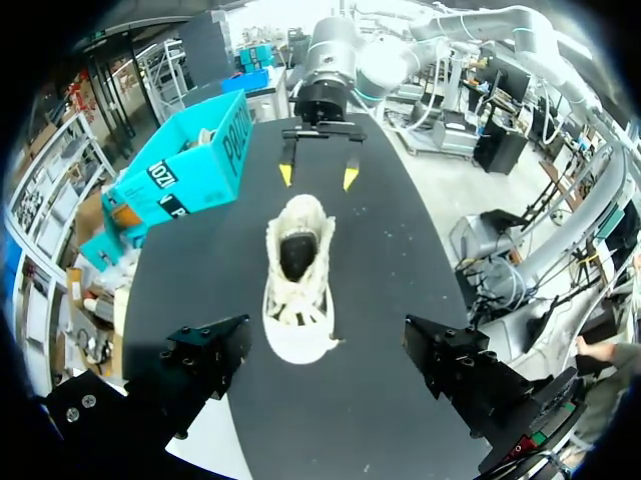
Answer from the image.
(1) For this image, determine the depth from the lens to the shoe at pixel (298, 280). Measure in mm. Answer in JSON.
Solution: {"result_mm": 257}
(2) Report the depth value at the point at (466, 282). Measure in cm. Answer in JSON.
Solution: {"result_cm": 92.5}
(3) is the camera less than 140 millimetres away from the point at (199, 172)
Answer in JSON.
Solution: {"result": false}
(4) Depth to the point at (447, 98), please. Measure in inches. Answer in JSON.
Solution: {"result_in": 57.5}
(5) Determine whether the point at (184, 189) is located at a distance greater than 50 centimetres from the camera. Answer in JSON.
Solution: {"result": false}
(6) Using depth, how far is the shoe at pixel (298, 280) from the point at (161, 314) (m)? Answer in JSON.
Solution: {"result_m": 0.300}
